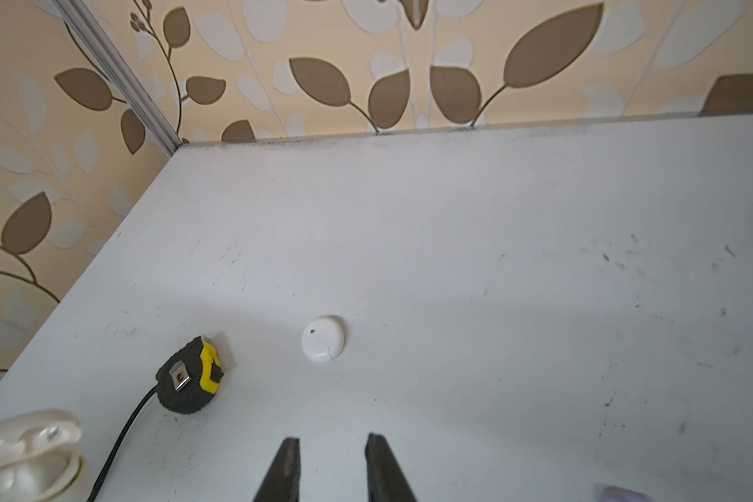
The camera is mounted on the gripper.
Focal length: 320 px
To keep a tool well away from the lavender earbud near <616, 498>, on which side of the lid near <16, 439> should it wait, right or left in the image?
[a] left
[b] right
a
If a vertical line swept across the image from left to right, which would it hit last: the lid or the lavender earbud near <616, 498>?
[a] the lid
[b] the lavender earbud
b
If depth keying removed only the more distant of the lid and the lavender earbud near <616, 498>, would the lavender earbud near <616, 498> disappear from the picture?
[a] no
[b] yes
b
A robot must accept the correct claim about distance to the camera. Which does it accept: the lavender earbud near <616, 498> is nearer or the lid is nearer?
[a] the lavender earbud is nearer
[b] the lid is nearer
b
